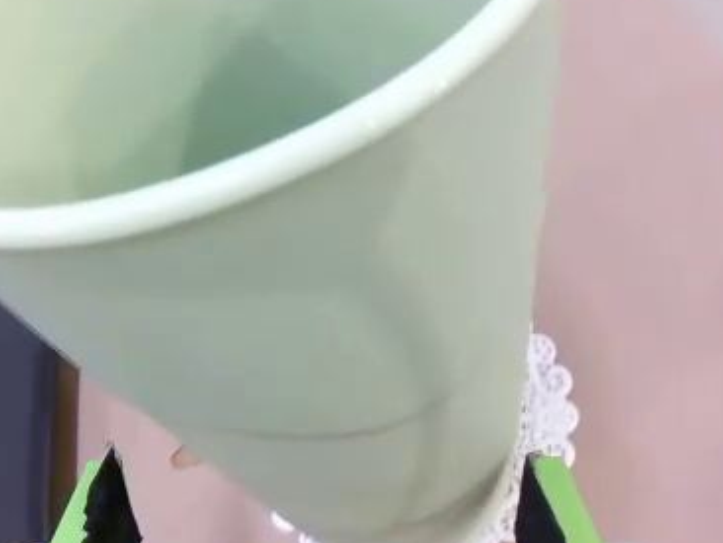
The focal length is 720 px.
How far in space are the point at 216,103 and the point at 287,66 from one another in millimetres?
15

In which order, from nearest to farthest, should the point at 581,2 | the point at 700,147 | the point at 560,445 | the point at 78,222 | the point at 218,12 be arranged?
the point at 78,222, the point at 218,12, the point at 560,445, the point at 700,147, the point at 581,2

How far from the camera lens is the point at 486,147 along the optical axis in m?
0.068

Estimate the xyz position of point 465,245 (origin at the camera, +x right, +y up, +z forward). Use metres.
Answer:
(0.011, 0.003, 0.076)

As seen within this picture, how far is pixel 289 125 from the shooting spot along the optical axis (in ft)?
0.454

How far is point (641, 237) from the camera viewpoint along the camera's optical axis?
0.751ft

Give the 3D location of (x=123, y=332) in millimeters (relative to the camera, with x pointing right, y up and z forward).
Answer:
(-24, -6, 70)

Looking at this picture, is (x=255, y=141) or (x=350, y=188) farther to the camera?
(x=255, y=141)

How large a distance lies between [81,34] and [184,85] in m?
0.023

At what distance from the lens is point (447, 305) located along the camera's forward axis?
8.0 centimetres

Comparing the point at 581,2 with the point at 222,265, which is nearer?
the point at 222,265

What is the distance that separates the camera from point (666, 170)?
0.797 feet

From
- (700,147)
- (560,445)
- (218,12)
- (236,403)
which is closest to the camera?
(236,403)

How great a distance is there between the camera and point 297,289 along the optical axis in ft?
0.222

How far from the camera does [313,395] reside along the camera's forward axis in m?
0.083

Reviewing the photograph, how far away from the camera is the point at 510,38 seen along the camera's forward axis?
0.062 metres

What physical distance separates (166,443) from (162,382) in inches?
5.98

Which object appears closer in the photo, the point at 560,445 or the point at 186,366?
the point at 186,366

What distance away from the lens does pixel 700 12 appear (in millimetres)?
1595

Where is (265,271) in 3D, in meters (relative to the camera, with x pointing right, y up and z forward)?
(-0.009, 0.000, 0.065)

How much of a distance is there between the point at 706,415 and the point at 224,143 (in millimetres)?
151

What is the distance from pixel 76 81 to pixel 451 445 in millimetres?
87

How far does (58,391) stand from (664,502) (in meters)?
0.199
